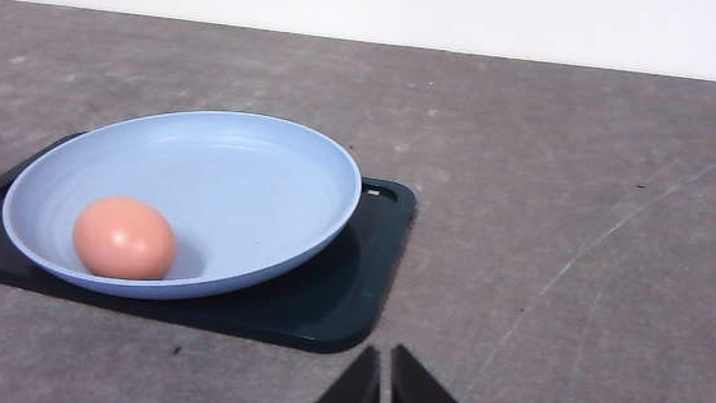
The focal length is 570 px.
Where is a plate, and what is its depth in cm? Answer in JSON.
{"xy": [254, 190], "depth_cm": 38.1}
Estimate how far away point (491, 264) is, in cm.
34.7
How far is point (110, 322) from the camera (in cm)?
28.8
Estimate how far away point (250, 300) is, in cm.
29.8
